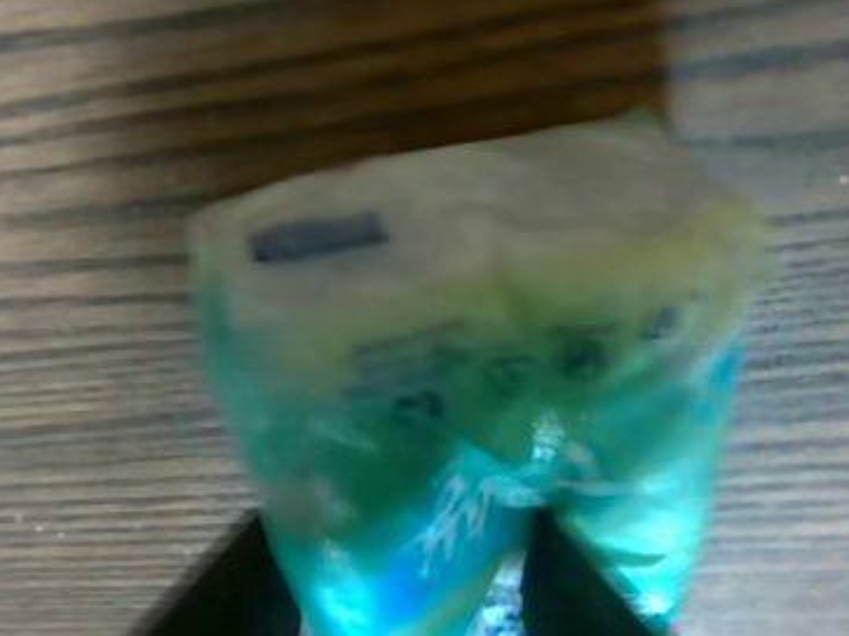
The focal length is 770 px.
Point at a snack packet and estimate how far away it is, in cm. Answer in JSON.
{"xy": [470, 299], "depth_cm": 7.4}
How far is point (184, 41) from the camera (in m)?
0.083
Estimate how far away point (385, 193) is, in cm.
8.2
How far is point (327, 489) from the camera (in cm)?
7.7
